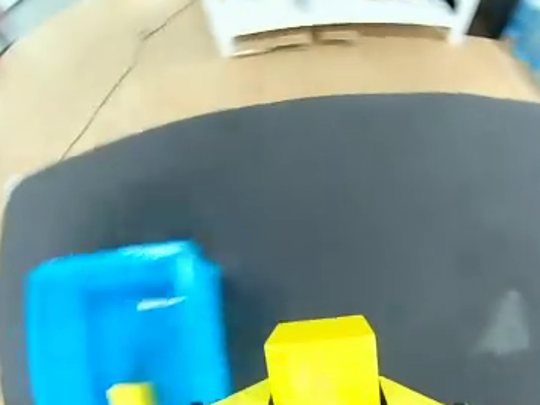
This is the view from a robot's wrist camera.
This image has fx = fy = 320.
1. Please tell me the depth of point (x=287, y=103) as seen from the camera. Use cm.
32.4 centimeters
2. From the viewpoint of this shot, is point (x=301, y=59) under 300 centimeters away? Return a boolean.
true
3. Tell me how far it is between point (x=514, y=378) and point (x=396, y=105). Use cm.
29.5 centimeters
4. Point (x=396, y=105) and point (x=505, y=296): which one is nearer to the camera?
point (x=505, y=296)
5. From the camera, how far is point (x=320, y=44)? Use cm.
137.6 centimeters
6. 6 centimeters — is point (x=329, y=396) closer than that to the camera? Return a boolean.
false
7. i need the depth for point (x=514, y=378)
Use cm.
18.6 centimeters
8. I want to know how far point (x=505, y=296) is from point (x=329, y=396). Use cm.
23.1 centimeters
